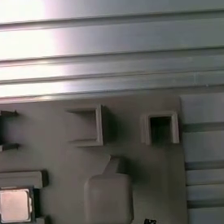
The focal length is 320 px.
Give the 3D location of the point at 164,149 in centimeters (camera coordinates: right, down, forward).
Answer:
(5.4, 3.9, 33.4)

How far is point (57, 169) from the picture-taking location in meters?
0.338

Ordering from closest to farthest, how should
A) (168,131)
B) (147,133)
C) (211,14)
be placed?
(147,133)
(168,131)
(211,14)

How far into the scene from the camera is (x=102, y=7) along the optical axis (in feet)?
1.142

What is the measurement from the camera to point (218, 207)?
33.3 cm

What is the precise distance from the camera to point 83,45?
0.348 m

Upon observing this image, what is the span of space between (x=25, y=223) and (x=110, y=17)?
0.232 metres

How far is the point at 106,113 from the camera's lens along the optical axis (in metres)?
0.331

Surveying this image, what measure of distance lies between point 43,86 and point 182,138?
15.8 cm

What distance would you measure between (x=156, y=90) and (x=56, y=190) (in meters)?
0.149

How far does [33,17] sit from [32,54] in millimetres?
40

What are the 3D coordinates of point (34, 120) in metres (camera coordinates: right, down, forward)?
(-0.081, 0.009, 0.342)

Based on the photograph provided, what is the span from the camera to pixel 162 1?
344 millimetres

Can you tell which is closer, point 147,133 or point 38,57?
point 147,133

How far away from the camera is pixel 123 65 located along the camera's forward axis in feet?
1.132

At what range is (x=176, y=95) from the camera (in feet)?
1.103

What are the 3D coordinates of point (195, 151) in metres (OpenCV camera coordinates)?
(0.088, 0.042, 0.336)

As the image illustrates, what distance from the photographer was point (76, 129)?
0.338 meters

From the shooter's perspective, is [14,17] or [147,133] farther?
[14,17]

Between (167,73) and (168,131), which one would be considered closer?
(168,131)

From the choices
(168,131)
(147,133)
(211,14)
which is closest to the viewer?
(147,133)

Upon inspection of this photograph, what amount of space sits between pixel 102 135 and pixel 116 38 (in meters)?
0.113

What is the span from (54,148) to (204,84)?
0.173 m
